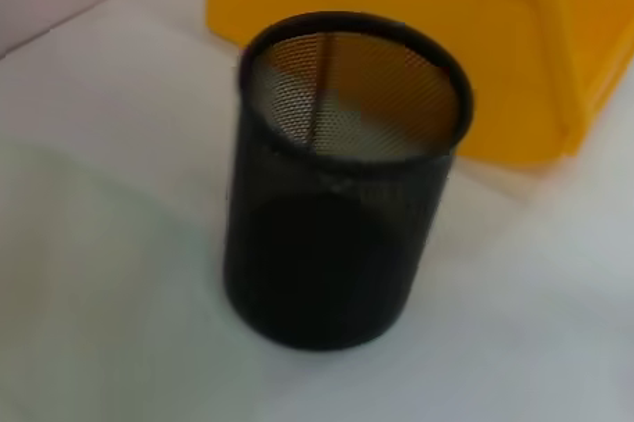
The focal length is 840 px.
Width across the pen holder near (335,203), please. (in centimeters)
7.5 centimeters

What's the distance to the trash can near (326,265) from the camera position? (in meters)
0.299 meters

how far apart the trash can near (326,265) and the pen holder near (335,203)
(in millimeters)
32 millimeters

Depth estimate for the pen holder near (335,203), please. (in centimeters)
27.8 centimeters

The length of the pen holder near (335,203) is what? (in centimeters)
12.9 centimeters

